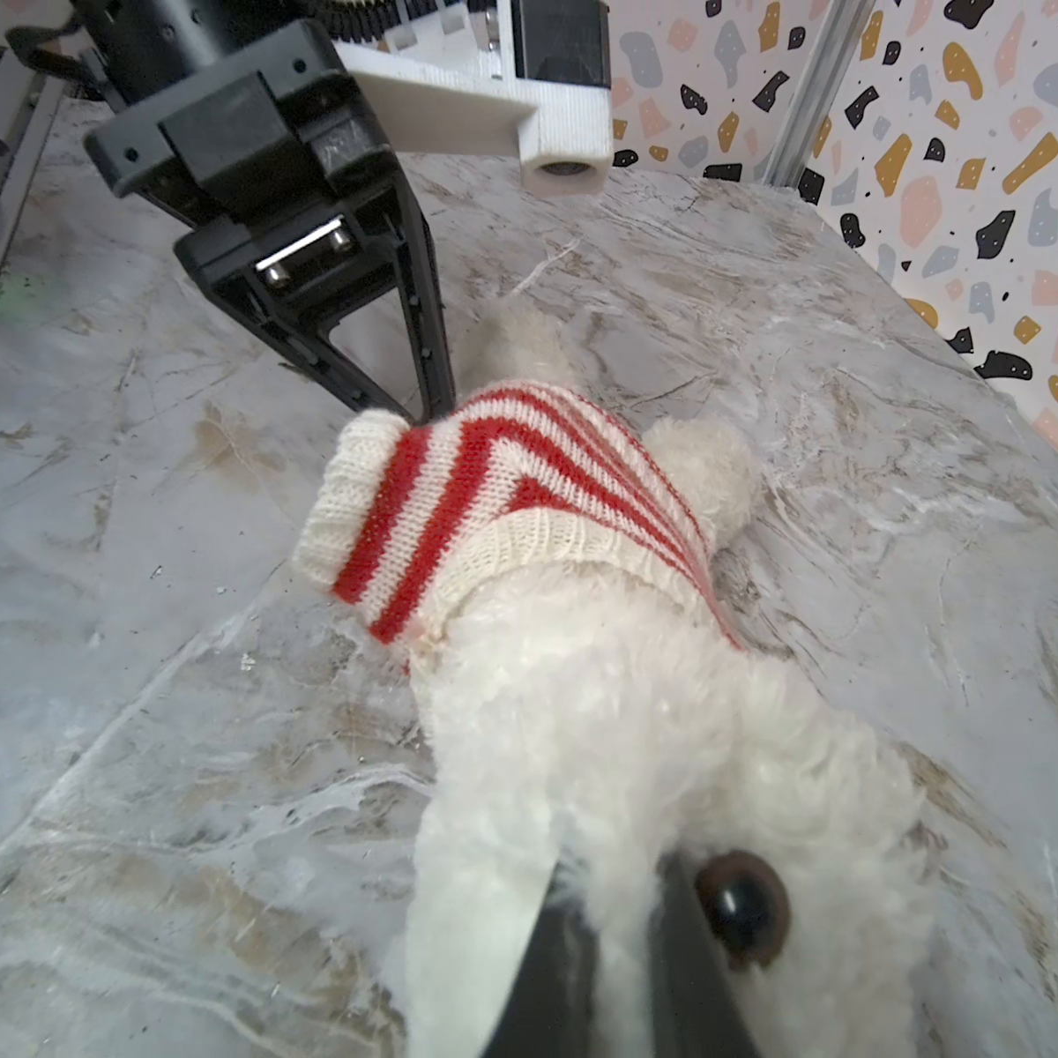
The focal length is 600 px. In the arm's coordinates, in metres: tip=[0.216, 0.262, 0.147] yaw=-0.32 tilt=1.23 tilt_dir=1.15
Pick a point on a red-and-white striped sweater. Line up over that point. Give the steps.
Red-and-white striped sweater: at (518, 495)
Spot straight below the gripper: (611, 861)
Error right in the image ≈ -0.022 m
Error up in the image ≈ 0.091 m
Image right, in the arm's axes = (cos(yaw), sin(yaw)) = (cos(-0.32), sin(-0.32)) = (0.949, -0.315)
Image up, in the arm's axes = (-sin(yaw), cos(yaw)) = (0.315, 0.949)
Move = error right × image right + error up × image up = -0.022 × (0.949, -0.315) + 0.091 × (0.315, 0.949) = (0.008, 0.093) m
Target = tip + move = (0.216, 0.262) + (0.008, 0.093) = (0.224, 0.355) m
Distance to move = √(0.008² + 0.093²) = 0.093 m
Lined up to begin with (within 0.02 m)? 0.093 ≥ 0.02, so no
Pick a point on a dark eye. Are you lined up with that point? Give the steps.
Dark eye: at (743, 906)
Spot straight below the gripper: (611, 861)
Error right in the image ≈ 0.018 m
Error up in the image ≈ -0.007 m
Image right, in the arm's axes = (cos(yaw), sin(yaw)) = (cos(-0.32), sin(-0.32)) = (0.949, -0.315)
Image up, in the arm's axes = (-sin(yaw), cos(yaw)) = (0.315, 0.949)
Move = error right × image right + error up × image up = 0.018 × (0.949, -0.315) + (-0.007) × (0.315, 0.949) = (0.015, -0.012) m
Target = tip + move = (0.216, 0.262) + (0.015, -0.012) = (0.231, 0.250) m
Distance to move = √(0.015² + (-0.012)²) = 0.019 m
Lined up (within 0.02 m)? 0.019 < 0.02, so yes
